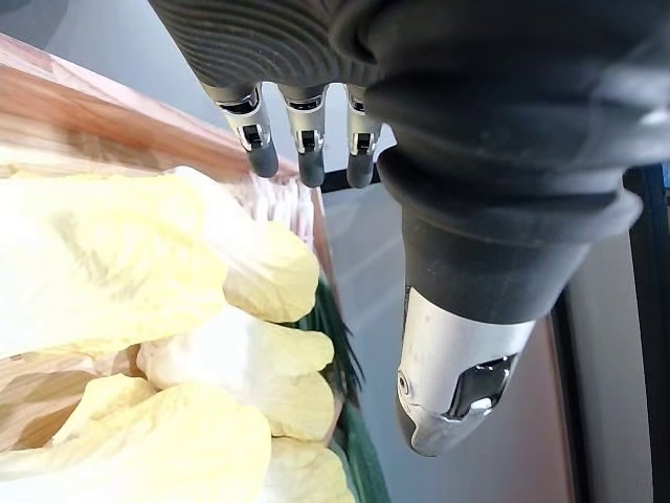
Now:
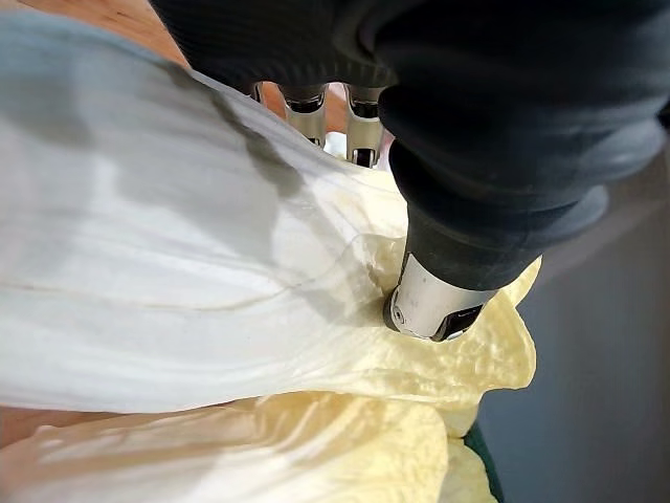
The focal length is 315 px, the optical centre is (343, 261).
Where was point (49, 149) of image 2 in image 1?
out of view
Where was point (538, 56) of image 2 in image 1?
on the gripper
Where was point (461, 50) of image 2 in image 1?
on the gripper
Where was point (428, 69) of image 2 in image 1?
on the gripper
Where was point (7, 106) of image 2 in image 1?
out of view
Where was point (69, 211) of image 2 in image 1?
out of view
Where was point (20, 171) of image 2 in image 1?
out of view
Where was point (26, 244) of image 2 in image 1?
out of view
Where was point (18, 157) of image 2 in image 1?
out of view
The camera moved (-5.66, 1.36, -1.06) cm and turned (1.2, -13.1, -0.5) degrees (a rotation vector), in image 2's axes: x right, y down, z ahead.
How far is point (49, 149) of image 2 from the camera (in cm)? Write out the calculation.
Match in image 1: out of view, so can't triangulate
Depth ≈ 10.4 cm
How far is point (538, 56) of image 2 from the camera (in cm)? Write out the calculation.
Match in image 1: it moves with the camera, so can't triangulate
Depth ≈ 4.2 cm
